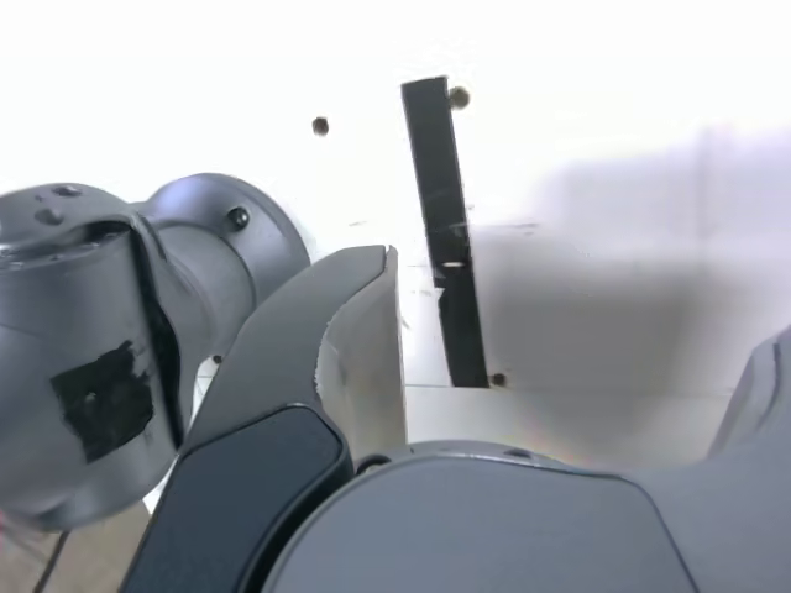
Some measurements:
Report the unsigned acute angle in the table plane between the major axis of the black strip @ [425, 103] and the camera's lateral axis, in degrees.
79
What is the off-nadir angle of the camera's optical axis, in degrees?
30
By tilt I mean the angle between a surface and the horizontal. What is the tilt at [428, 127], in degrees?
0
